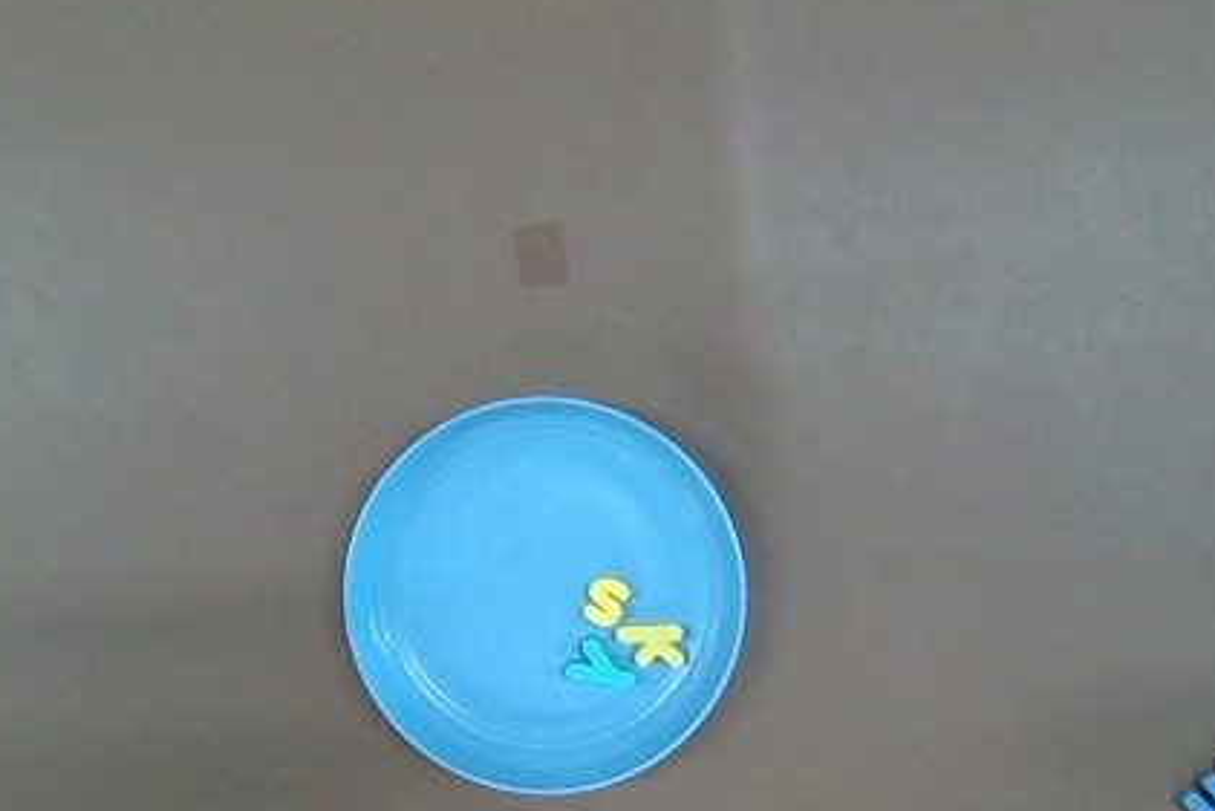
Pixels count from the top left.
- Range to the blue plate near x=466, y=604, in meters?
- 0.566 meters.
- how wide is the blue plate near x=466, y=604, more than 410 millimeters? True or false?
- False.
